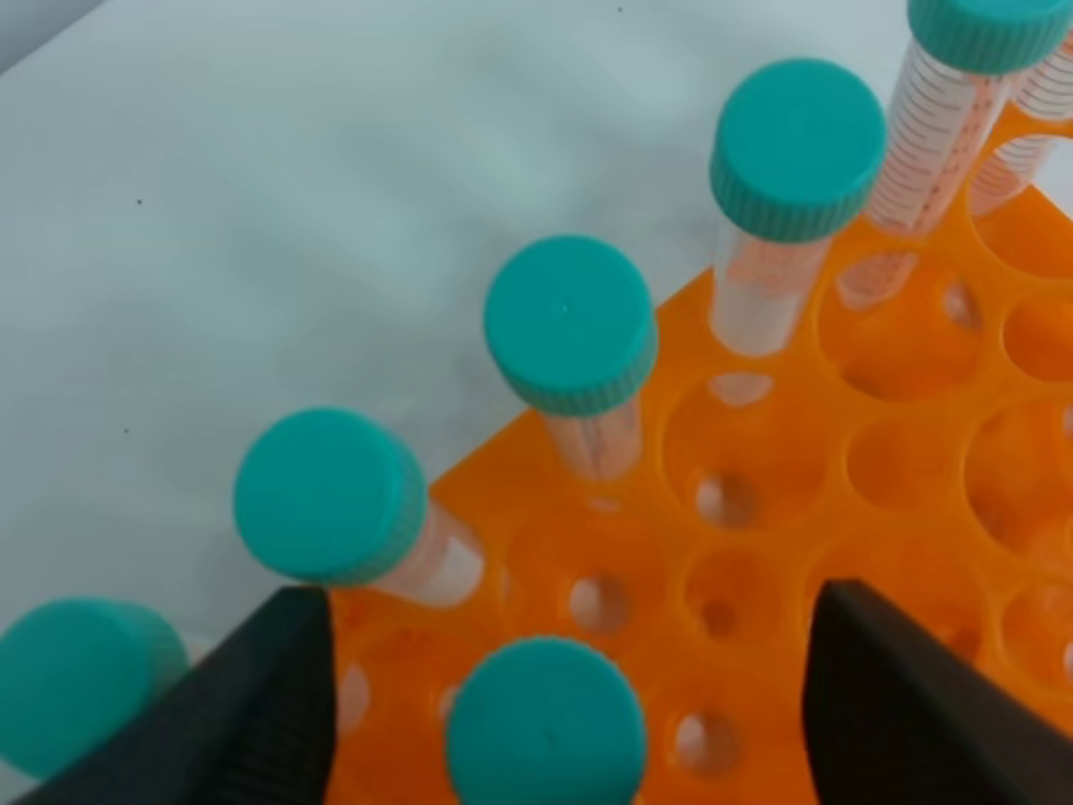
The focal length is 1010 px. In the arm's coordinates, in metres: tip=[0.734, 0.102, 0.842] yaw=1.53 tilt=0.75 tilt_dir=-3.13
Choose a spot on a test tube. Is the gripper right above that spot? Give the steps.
Test tube: at (545, 727)
Going straight down, the gripper lands at: (573, 656)
Gap right in the image ≈ -0.003 m
Gap up in the image ≈ -0.008 m
Image right, in the arm's axes = (cos(yaw), sin(yaw)) = (cos(1.53), sin(1.53)) = (0.041, 0.999)
Image up, in the arm's axes = (-sin(yaw), cos(yaw)) = (-0.999, 0.041)
Move = gap right × image right + gap up × image up = -0.003 × (0.041, 0.999) + (-0.008) × (-0.999, 0.041) = (0.008, -0.003) m
Target = tip + move = (0.734, 0.102) + (0.008, -0.003) = (0.742, 0.099) m
Length of the move = √(0.008² + (-0.003)²) = 0.009 m
Lined up (within 0.02 m)? 0.009 < 0.02, so yes
